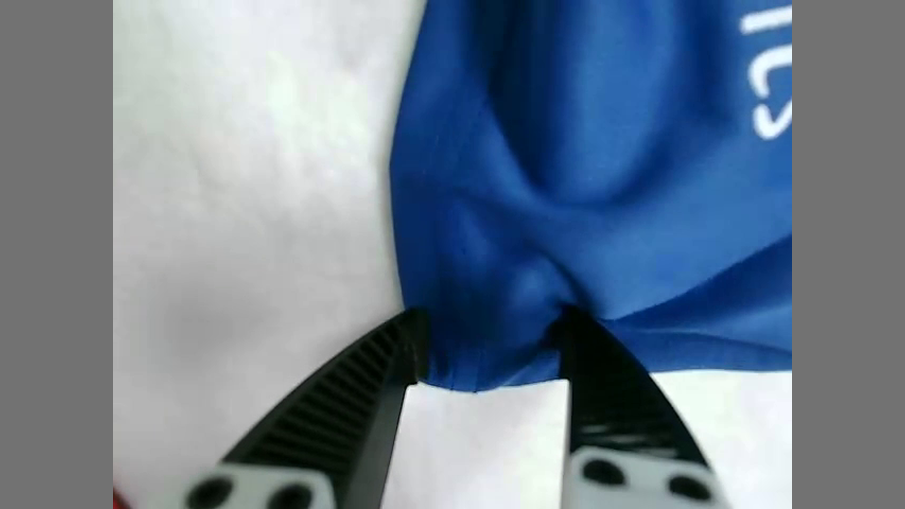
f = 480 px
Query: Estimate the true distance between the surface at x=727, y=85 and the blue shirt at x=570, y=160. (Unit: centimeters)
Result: 3.7 cm
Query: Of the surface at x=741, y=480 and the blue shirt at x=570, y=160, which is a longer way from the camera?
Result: the surface at x=741, y=480
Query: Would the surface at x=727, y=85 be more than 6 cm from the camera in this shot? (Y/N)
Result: Y
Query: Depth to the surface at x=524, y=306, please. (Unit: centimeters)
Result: 12.1 cm
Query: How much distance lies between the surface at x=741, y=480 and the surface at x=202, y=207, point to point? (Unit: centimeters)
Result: 17.1 cm
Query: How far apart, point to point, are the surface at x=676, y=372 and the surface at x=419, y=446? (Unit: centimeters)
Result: 7.7 cm
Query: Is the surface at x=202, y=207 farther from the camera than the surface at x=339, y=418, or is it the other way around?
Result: the surface at x=202, y=207
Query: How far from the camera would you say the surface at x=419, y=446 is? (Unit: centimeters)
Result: 14.4 cm
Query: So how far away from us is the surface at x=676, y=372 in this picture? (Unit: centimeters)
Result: 13.3 cm
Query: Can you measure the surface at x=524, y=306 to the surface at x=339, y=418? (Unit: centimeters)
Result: 5.3 cm
